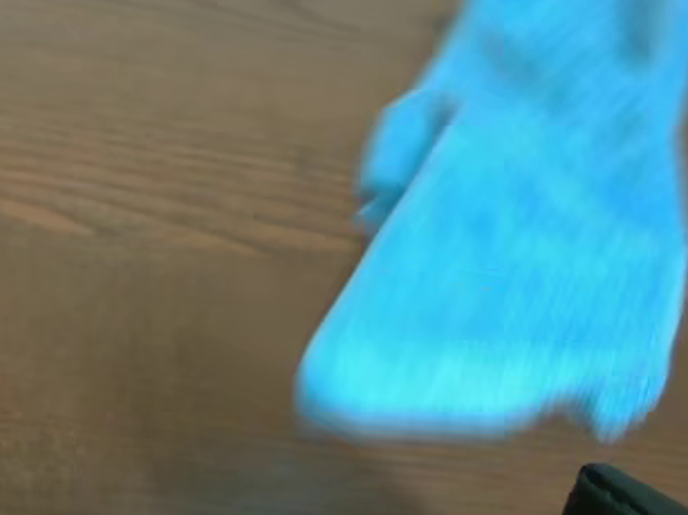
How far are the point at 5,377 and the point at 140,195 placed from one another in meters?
0.113

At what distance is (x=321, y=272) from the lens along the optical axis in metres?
0.323

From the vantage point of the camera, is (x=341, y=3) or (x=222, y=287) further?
(x=341, y=3)

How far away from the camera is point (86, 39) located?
0.410 m

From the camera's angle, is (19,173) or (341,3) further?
(341,3)

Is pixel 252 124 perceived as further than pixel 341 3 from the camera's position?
No

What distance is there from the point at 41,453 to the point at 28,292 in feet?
0.237

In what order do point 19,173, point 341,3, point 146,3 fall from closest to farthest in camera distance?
point 19,173
point 146,3
point 341,3

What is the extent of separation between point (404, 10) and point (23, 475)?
1.367 ft

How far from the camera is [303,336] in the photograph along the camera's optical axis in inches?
11.60

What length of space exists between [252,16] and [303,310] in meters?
0.251

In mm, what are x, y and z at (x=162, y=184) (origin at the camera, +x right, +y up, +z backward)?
(-87, 35, -337)

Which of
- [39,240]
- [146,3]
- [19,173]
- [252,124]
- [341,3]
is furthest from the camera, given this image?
[341,3]

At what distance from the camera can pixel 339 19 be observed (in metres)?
0.497

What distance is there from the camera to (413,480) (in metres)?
0.263

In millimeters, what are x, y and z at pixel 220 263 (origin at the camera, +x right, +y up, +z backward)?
(-54, -2, -312)

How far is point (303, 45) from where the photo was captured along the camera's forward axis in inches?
18.08

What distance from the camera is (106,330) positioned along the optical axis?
27.2 centimetres

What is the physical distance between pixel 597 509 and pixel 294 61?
1.264 ft

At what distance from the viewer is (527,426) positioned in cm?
29.3

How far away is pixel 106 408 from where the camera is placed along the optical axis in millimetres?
249

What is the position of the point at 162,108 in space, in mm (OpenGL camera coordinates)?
(-98, 80, -379)

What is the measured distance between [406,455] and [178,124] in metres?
0.206
